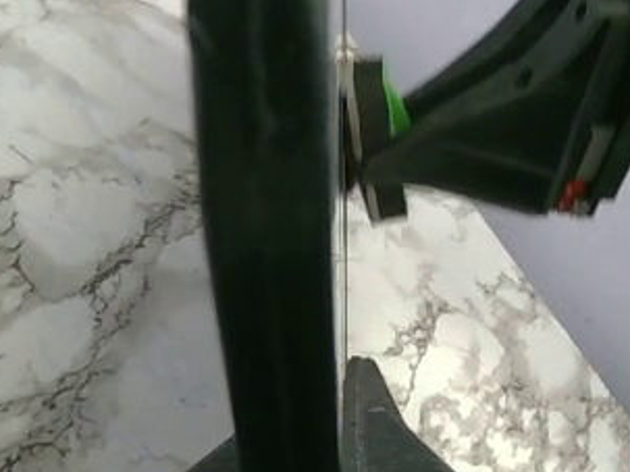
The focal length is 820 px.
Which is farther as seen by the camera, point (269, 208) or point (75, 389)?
point (75, 389)

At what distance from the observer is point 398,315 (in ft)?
1.553

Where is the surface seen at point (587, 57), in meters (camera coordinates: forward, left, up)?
(0.284, -0.096, 0.063)

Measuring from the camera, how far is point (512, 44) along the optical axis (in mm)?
321

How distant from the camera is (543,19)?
1.028 ft

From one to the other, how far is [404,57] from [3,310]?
18.93 inches

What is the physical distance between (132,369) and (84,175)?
0.301ft

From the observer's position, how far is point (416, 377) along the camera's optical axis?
0.446 meters

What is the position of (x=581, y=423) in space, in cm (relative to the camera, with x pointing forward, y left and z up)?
(56.5, -19.0, -13.4)

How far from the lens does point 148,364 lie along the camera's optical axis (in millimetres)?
315

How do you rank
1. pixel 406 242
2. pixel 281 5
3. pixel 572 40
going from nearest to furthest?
1. pixel 281 5
2. pixel 572 40
3. pixel 406 242

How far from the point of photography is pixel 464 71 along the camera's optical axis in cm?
33.1

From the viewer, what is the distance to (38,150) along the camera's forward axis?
1.120ft

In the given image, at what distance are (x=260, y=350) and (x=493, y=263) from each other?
58.5 centimetres

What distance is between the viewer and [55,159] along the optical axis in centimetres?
34.5

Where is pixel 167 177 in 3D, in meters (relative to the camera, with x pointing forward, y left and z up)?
(0.392, 0.069, 0.027)

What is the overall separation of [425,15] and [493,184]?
0.379 meters

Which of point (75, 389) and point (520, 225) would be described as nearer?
point (75, 389)

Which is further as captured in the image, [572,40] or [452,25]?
[452,25]

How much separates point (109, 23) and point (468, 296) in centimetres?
28.7

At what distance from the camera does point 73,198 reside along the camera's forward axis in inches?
13.38

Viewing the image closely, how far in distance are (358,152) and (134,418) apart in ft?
0.447

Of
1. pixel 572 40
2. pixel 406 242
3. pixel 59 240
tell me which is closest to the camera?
pixel 572 40
